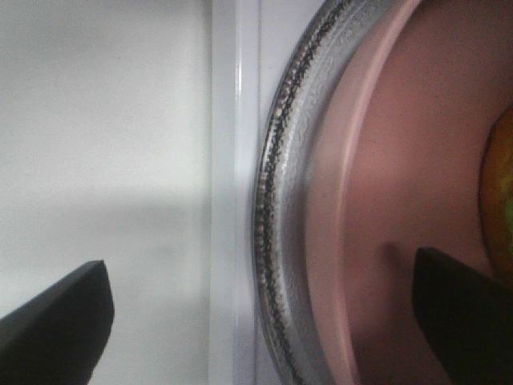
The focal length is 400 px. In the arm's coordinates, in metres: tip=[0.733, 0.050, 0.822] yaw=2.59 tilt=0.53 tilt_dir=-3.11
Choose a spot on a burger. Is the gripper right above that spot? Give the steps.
Burger: at (501, 192)
Spot straight below the gripper: (237, 269)
Gap right in the picture ≈ 0.089 m
Gap up in the picture ≈ 0.025 m
Picture right, in the arm's axes = (cos(yaw), sin(yaw)) = (cos(2.59), sin(2.59)) = (-0.852, 0.524)
Picture up, in the arm's axes = (-sin(yaw), cos(yaw)) = (-0.524, -0.852)
Move = gap right × picture right + gap up × picture up = 0.089 × (-0.852, 0.524) + 0.025 × (-0.524, -0.852) = (-0.089, 0.025) m
Goal = tip + move = (0.733, 0.050) + (-0.089, 0.025) = (0.644, 0.075) m
Distance to move = √((-0.089)² + 0.025²) = 0.092 m
Lined up (within 0.02 m)? 0.092 ≥ 0.02, so no
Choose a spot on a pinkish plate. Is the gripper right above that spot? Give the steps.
Pinkish plate: at (385, 160)
Spot straight below the gripper: (237, 269)
Gap right in the picture ≈ 0.052 m
Gap up in the picture ≈ 0.036 m
Picture right, in the arm's axes = (cos(yaw), sin(yaw)) = (cos(2.59), sin(2.59)) = (-0.852, 0.524)
Picture up, in the arm's axes = (-sin(yaw), cos(yaw)) = (-0.524, -0.852)
Move = gap right × picture right + gap up × picture up = 0.052 × (-0.852, 0.524) + 0.036 × (-0.524, -0.852) = (-0.063, -0.003) m
Goal = tip + move = (0.733, 0.050) + (-0.063, -0.003) = (0.670, 0.047) m
Distance to move = √((-0.063)² + (-0.003)²) = 0.063 m
Lined up (within 0.02 m)? 0.063 ≥ 0.02, so no
